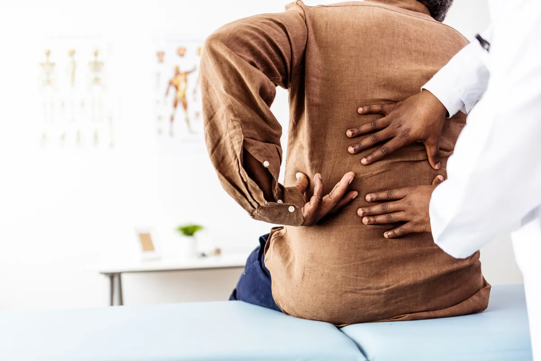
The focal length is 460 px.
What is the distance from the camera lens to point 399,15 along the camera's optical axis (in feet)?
3.36

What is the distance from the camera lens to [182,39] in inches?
124

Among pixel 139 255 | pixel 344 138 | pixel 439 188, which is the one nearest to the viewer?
pixel 439 188

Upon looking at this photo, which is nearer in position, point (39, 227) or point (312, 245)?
point (312, 245)

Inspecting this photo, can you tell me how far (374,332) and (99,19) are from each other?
9.62 feet

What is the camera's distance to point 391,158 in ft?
3.11

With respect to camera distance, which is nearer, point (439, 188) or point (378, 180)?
point (439, 188)

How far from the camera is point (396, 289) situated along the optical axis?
0.92 meters

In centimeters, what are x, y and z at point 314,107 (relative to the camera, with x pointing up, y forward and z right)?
(15, 93, 9)

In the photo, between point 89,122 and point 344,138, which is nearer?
point 344,138

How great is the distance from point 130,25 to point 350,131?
2.62m

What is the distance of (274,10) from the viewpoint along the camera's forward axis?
3232mm

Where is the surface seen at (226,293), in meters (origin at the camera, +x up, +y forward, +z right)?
(-0.77, 3.12, -0.30)

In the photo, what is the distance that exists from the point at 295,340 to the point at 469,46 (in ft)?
2.14

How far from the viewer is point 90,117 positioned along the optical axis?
3.08m

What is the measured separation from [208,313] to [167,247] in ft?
7.02

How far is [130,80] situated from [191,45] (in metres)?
0.48

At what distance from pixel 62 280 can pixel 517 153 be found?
119 inches

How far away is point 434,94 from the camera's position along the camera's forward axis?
3.09 ft

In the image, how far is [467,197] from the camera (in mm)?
614

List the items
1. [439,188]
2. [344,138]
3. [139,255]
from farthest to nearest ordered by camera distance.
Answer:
[139,255], [344,138], [439,188]

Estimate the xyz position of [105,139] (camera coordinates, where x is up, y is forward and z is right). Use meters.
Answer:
(0.27, 3.09, -1.11)

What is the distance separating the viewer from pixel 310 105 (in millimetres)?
924
